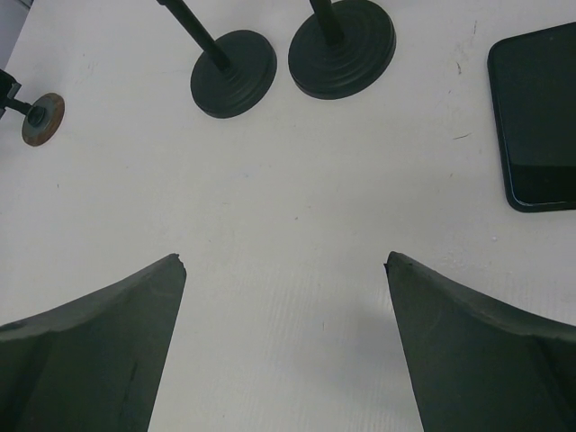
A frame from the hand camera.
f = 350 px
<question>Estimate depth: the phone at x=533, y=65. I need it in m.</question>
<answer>0.278 metres.</answer>
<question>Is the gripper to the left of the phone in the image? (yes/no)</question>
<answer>Yes.</answer>
